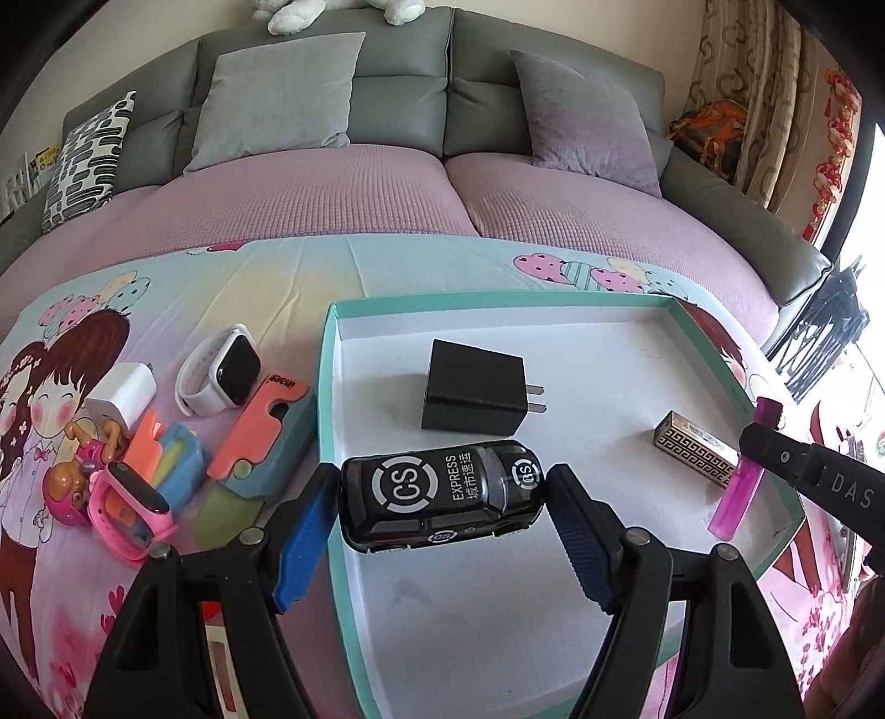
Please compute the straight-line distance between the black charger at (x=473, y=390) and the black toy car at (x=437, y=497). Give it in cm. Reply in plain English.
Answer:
The black charger at (x=473, y=390) and the black toy car at (x=437, y=497) sit about 7.8 cm from each other.
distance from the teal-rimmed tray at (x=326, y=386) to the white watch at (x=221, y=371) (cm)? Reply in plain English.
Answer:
The segment joining the teal-rimmed tray at (x=326, y=386) and the white watch at (x=221, y=371) has a length of 6.5 cm.
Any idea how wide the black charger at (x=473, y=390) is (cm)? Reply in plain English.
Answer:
The breadth of the black charger at (x=473, y=390) is about 5.1 cm.
